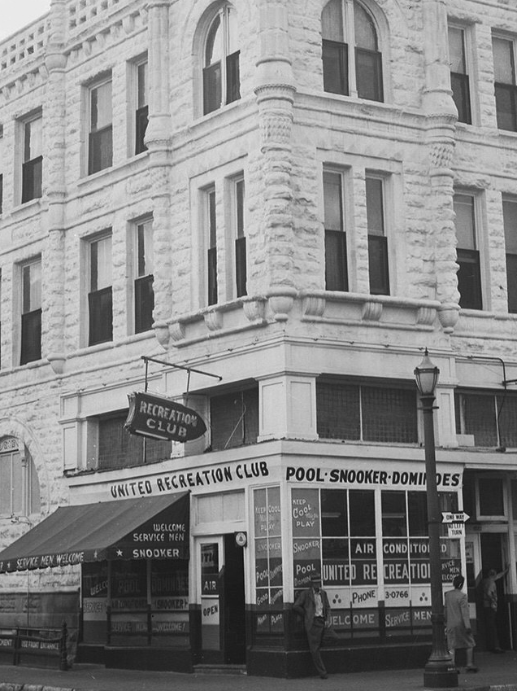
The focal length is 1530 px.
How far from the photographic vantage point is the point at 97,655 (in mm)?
31047

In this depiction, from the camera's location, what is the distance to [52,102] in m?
34.9

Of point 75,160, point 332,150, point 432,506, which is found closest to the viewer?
point 432,506

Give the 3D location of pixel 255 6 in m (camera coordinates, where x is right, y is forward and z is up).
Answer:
(-0.06, 28.66, 6.40)

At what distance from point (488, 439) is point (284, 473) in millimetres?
5502

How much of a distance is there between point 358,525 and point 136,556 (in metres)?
4.30

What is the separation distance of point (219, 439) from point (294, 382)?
299 centimetres

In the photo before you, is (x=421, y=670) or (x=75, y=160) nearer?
(x=421, y=670)

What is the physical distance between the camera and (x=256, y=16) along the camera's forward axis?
93.7ft

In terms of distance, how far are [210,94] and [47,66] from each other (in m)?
6.18

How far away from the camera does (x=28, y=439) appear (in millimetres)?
34727

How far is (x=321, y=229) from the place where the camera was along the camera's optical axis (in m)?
28.1

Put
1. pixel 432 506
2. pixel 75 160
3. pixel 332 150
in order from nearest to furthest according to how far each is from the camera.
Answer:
pixel 432 506
pixel 332 150
pixel 75 160

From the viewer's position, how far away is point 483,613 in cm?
2991

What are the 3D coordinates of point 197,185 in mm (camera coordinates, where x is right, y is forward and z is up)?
(-1202, 29844, 3139)

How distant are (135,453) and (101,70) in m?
8.52

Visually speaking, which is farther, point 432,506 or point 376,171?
point 376,171

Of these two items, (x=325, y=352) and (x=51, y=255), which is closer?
(x=325, y=352)

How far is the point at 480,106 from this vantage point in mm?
31164

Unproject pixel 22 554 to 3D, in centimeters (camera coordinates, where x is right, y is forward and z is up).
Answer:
(-465, 3046, -411)

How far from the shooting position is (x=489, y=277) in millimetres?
30514

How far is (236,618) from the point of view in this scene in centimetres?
2863

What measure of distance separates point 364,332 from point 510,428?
4177 millimetres
